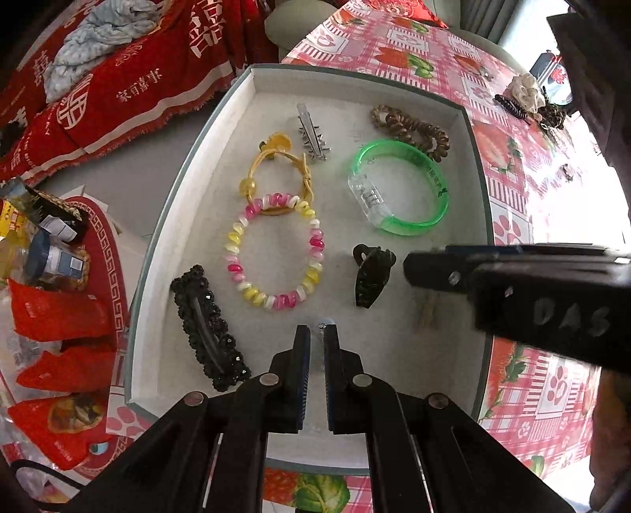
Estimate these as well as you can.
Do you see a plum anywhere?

no

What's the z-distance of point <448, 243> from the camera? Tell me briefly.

It's about 0.160m away.

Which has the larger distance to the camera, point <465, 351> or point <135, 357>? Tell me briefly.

Point <465, 351>, I'd say.

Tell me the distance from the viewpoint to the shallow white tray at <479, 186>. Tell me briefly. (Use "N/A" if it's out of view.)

It's roughly 0.145m from the lens.

